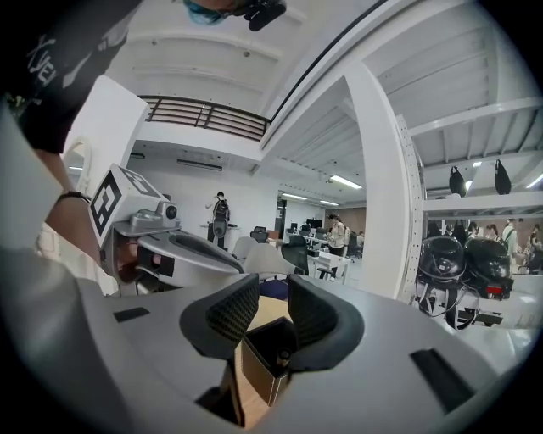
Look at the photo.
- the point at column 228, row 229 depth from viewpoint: 360.8 centimeters
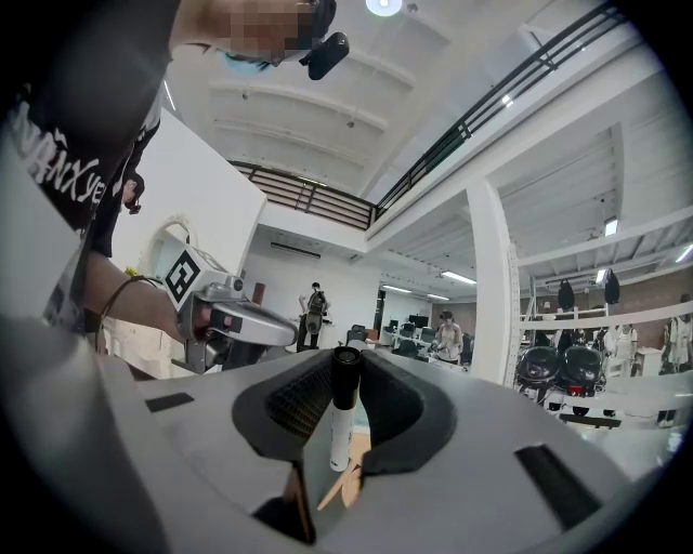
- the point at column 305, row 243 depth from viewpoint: 413.4 centimeters
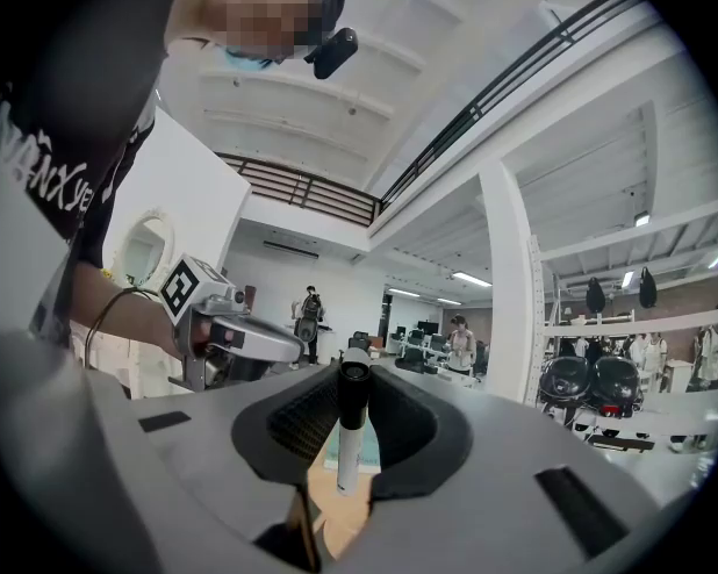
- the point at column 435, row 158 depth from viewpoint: 208.7 centimeters
